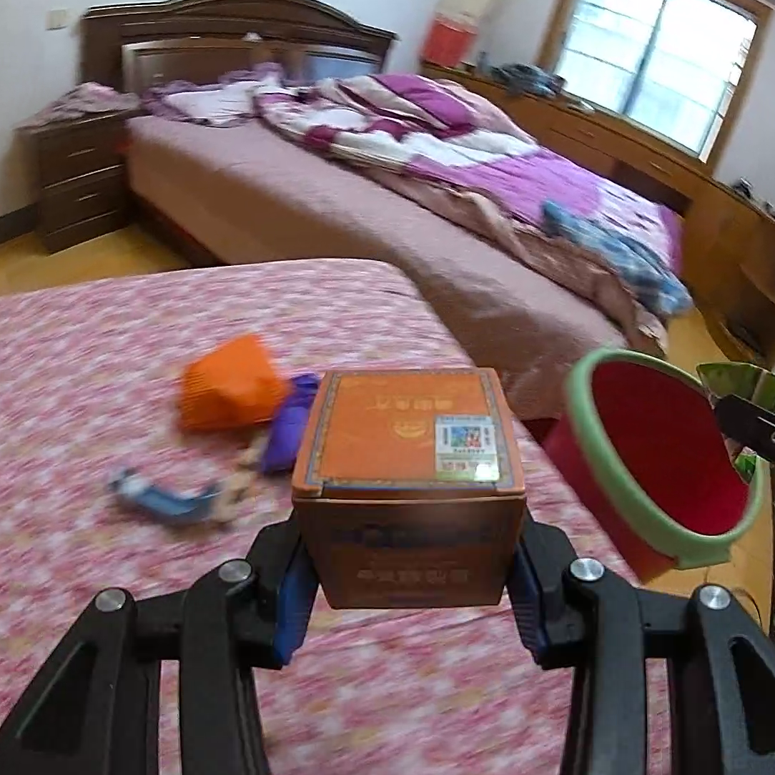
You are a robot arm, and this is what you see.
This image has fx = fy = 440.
Test: the orange box at (408, 487) width greater than 20 mm? True or false?
True.
Using depth, how far is the nightstand at (79, 158) from the orange box at (408, 487)? (in mm) No need to be exact.
Around 1846 mm.
Who's farther from the camera here, the nightstand at (79, 158) or the orange box at (408, 487)?
The nightstand.
Give me the depth of the pink floral bedspread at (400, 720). (in mm) No need to be exact.
Around 169 mm.
